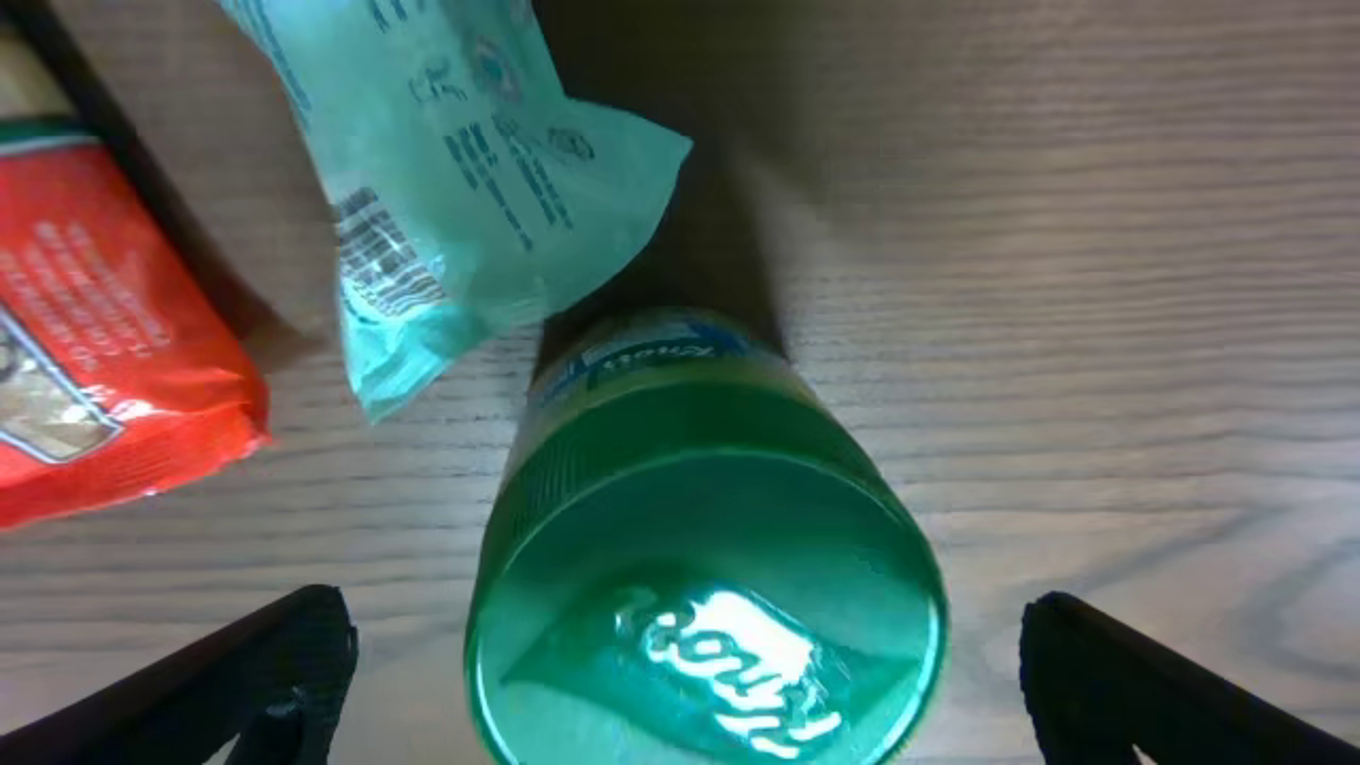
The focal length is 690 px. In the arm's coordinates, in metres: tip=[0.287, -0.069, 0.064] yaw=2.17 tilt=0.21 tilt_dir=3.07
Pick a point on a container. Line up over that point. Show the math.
Container: at (710, 619)
Spot straight below the gripper: (677, 627)
Offset right in the picture ~ 0.004 m
Offset up in the picture ~ 0.006 m
Picture right, in the arm's axes = (cos(yaw), sin(yaw)) = (cos(2.17), sin(2.17)) = (-0.564, 0.826)
Picture up, in the arm's axes = (-sin(yaw), cos(yaw)) = (-0.826, -0.564)
Move = offset right * picture right + offset up * picture up = 0.004 * (-0.564, 0.826) + 0.006 * (-0.826, -0.564) = (-0.007, 0.000) m
Target = tip + move = (0.287, -0.069) + (-0.007, 0.000) = (0.280, -0.069) m
Length of the move = sqrt((-0.007)**2 + 0.000**2) = 0.007 m
Lined up before the move (within 0.02 m)? 0.007 < 0.02, so yes
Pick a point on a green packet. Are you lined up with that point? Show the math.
Green packet: at (498, 183)
Spot straight below the gripper: (677, 627)
Offset right in the picture ~ -0.024 m
Offset up in the picture ~ 0.059 m
Picture right, in the arm's axes = (cos(yaw), sin(yaw)) = (cos(2.17), sin(2.17)) = (-0.564, 0.826)
Picture up, in the arm's axes = (-sin(yaw), cos(yaw)) = (-0.826, -0.564)
Move = offset right * picture right + offset up * picture up = -0.024 * (-0.564, 0.826) + 0.059 * (-0.826, -0.564) = (-0.035, -0.053) m
Target = tip + move = (0.287, -0.069) + (-0.035, -0.053) = (0.252, -0.122) m
Length of the move = sqrt((-0.035)**2 + (-0.053)**2) = 0.064 m
Lined up (within 0.02 m)? 0.064 >= 0.02, so no
